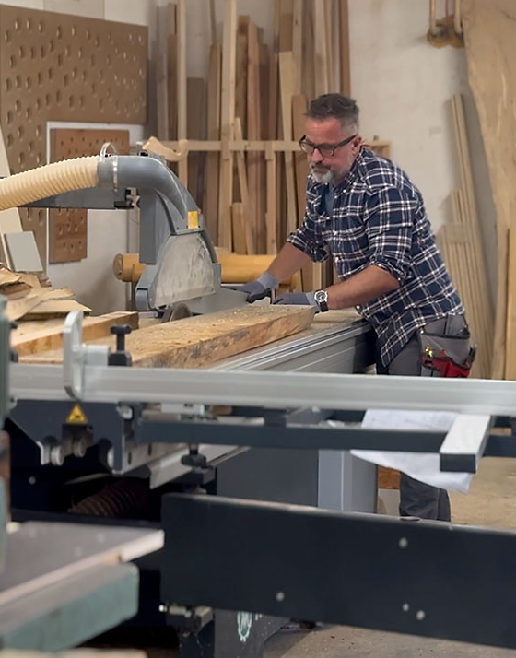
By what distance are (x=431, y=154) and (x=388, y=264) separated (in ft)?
10.5

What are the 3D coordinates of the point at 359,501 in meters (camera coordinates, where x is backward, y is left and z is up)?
(-4.13, -0.32, -0.54)

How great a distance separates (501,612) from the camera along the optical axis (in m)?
2.52

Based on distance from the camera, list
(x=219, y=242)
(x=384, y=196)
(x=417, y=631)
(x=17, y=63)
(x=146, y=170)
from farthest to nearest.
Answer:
(x=219, y=242), (x=17, y=63), (x=384, y=196), (x=146, y=170), (x=417, y=631)

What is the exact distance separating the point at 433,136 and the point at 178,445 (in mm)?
4575

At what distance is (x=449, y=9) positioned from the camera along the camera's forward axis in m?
6.88

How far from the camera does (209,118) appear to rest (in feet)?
23.0

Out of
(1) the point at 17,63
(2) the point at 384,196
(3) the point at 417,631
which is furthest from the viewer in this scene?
(1) the point at 17,63

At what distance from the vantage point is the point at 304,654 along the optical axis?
3.78 meters

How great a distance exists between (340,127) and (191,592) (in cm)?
179

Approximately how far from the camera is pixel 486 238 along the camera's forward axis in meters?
6.98

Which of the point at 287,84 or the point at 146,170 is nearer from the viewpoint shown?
the point at 146,170

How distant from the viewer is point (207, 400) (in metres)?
2.30

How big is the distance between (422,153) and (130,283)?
1767 mm

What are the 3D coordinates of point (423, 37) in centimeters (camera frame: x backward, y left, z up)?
(-696, -88, 156)

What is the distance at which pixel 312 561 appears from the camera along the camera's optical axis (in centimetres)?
261

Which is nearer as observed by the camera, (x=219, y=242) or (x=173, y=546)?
(x=173, y=546)

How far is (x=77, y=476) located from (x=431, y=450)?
1.27 meters

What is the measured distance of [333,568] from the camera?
2606 millimetres

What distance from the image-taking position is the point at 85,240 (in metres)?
6.47

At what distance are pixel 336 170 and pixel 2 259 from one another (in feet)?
6.42

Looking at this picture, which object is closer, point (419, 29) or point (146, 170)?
point (146, 170)

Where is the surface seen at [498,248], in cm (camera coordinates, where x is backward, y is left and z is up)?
(-679, -125, 42)
